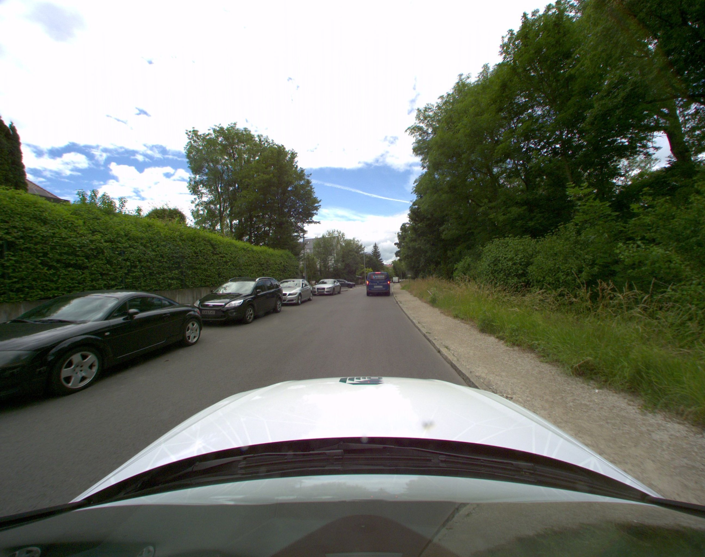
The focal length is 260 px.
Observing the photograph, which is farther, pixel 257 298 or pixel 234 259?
pixel 234 259

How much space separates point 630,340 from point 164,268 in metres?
12.3

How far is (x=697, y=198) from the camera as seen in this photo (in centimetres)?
408

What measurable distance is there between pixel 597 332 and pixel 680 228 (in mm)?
2149

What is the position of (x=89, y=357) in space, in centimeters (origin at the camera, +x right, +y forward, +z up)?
(-388, 382, -115)

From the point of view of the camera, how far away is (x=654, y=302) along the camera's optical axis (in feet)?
16.0

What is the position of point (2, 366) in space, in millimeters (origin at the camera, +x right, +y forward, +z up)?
(-4042, 3006, -1011)

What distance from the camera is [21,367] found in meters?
3.18

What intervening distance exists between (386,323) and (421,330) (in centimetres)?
164

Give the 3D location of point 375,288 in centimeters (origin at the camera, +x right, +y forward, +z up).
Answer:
(140, 2013, -84)

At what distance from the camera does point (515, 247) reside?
30.3 feet

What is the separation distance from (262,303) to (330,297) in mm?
10788

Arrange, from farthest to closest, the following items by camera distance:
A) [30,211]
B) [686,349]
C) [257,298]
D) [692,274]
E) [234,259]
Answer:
[234,259], [257,298], [30,211], [692,274], [686,349]

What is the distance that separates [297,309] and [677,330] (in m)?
11.6

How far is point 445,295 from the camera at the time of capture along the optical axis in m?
10.9

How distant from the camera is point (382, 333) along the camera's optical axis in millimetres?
7140

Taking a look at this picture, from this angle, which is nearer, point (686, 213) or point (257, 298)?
point (686, 213)

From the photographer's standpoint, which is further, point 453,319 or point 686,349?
point 453,319

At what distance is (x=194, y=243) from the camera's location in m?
11.5

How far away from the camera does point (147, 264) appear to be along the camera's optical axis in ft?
28.8

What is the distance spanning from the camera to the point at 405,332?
7218 mm

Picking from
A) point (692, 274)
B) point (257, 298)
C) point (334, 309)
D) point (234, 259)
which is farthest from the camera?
point (234, 259)

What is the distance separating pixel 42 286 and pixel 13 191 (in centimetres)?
228
